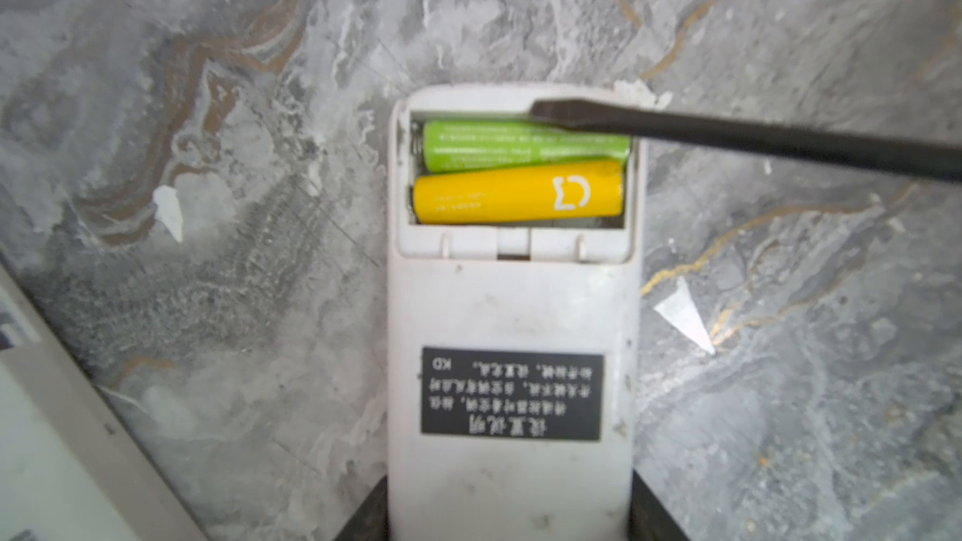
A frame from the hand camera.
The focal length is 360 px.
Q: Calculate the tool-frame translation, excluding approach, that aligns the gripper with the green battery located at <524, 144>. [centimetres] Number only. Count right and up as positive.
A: (+0.5, +7.9)
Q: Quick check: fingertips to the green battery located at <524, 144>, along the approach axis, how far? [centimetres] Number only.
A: 1.6
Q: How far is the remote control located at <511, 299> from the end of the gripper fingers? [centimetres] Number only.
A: 5.3
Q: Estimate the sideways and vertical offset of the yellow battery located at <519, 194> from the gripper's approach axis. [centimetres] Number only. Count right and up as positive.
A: (+0.4, +7.1)
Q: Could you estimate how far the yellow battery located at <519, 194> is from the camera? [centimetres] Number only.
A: 7.2
